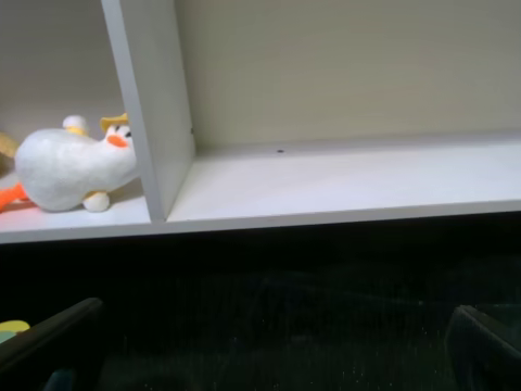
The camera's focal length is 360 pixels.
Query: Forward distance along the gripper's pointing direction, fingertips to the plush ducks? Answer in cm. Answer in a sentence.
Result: That'd be 21.3 cm.
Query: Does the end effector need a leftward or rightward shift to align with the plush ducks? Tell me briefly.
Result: From what I can see, left.
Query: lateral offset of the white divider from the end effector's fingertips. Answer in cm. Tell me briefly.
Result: Approximately 11.0 cm to the left.
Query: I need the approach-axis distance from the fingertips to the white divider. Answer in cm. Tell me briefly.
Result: The white divider: 21.9 cm.
